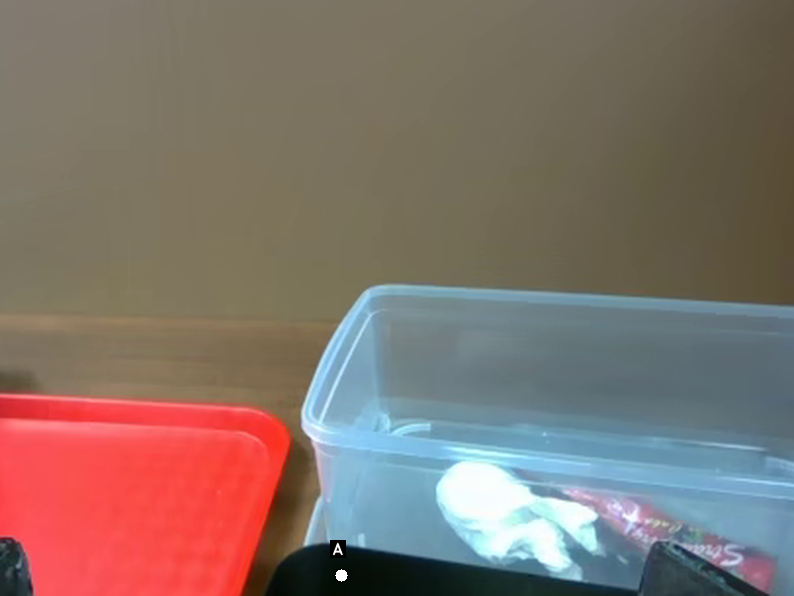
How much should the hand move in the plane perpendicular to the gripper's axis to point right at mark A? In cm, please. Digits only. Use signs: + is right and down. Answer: (0, 16)
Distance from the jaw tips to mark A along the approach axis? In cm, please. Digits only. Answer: 16
